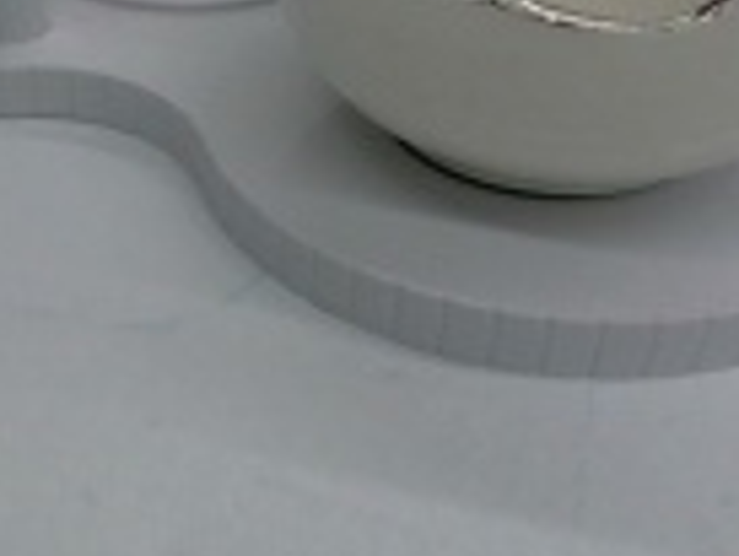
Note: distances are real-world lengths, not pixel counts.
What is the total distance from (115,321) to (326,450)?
57 millimetres

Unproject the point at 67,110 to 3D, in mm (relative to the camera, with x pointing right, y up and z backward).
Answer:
(-82, 46, -313)

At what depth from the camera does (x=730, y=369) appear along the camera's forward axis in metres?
0.260

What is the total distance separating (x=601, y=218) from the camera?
0.901ft

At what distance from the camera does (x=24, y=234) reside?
0.901 ft

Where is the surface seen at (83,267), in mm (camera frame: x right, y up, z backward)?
(-66, 3, -267)

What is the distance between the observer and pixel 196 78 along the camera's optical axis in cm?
30.9

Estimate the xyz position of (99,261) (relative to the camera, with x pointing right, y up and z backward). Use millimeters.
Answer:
(-63, 4, -269)

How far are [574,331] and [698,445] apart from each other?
0.100ft

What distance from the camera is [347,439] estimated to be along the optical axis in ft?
0.768

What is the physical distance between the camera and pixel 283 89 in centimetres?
30.7

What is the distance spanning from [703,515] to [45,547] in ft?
0.387

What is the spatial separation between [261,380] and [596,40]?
0.090 m

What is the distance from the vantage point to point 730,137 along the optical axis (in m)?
0.249

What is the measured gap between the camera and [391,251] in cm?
26.0

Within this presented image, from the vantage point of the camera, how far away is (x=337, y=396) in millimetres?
243

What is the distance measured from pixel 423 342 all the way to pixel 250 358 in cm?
3.6
